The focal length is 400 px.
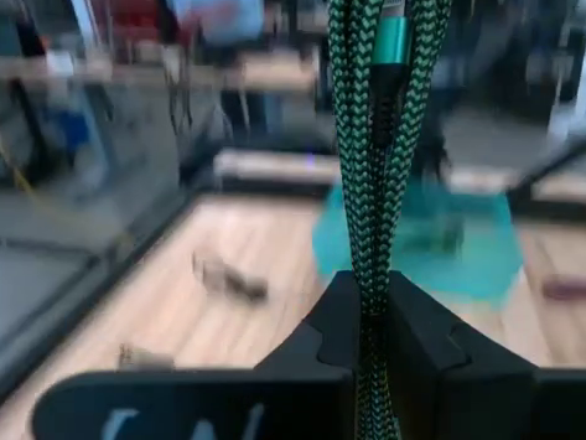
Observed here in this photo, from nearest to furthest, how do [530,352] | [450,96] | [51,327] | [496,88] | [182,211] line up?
[496,88], [450,96], [530,352], [51,327], [182,211]

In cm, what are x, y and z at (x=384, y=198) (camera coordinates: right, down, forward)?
(2.1, -0.5, 9.0)

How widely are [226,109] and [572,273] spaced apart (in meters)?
2.31

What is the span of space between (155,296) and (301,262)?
0.19m

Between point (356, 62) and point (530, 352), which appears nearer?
point (356, 62)

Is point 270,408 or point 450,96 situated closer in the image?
point 270,408

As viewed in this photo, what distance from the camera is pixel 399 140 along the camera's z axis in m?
0.09

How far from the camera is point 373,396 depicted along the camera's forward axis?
0.09 m

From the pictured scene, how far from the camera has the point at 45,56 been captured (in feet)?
7.77

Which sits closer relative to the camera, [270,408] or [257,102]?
[270,408]

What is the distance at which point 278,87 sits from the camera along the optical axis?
1853 mm

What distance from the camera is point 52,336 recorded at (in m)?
0.45

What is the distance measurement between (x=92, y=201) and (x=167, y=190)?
1.496ft

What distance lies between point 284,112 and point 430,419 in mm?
2386

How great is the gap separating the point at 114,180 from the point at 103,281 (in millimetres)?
2640

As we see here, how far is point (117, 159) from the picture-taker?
3.04 m

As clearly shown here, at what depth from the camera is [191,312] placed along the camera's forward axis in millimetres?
491

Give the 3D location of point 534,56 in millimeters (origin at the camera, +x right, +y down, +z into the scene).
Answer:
(157, -107, 245)

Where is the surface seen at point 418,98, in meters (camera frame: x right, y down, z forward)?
(0.028, -0.027, 0.086)

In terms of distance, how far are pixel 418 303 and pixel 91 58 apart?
8.656 ft

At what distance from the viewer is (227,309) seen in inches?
19.41

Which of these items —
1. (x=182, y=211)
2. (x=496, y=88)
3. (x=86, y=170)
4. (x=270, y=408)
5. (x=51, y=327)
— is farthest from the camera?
(x=86, y=170)

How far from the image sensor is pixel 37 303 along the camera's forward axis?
6.187ft
